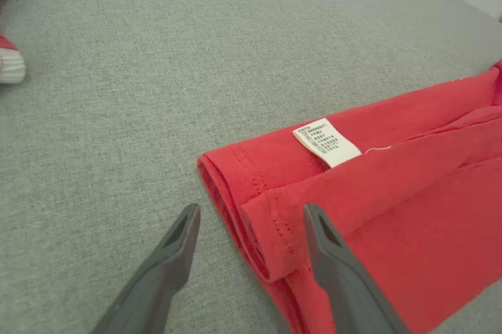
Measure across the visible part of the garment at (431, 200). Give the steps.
Real size: about 13.1 cm
Edge pixels: (383, 100), (477, 294)
Size in pixels = sqrt((477 - 383)^2 + (294 - 100)^2) = 216 px
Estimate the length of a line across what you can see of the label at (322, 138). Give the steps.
Real size: about 2.9 cm
Edge pixels: (307, 124), (345, 161)
Size in pixels = sqrt((345 - 307)^2 + (161 - 124)^2) = 53 px
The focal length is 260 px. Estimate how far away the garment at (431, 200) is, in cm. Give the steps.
Distance from the camera = focal length * real size / size in pixels = 260 * 13.1 / 216 = 15.8 cm
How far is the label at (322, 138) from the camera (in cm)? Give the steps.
Distance from the camera = focal length * real size / size in pixels = 260 * 2.9 / 53 = 14.2 cm
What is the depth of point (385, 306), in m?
0.063
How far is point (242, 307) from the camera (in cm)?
11.1
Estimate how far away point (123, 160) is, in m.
0.125
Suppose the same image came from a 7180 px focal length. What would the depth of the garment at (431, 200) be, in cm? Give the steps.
Distance from the camera = focal length * real size / size in pixels = 7180 * 13.1 / 216 = 435.5 cm
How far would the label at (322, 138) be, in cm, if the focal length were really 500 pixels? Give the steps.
Distance from the camera = focal length * real size / size in pixels = 500 * 2.9 / 53 = 27.4 cm
